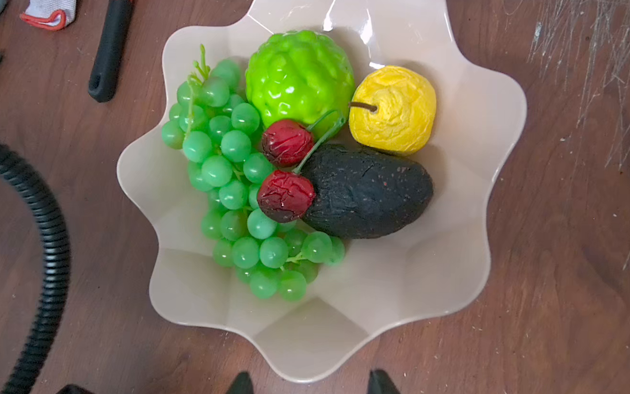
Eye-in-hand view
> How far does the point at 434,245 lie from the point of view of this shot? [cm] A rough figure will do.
19 cm or so.
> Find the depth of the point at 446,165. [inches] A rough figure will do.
8 in or so.
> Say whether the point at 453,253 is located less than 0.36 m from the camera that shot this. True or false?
true
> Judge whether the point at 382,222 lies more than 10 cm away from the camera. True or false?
true
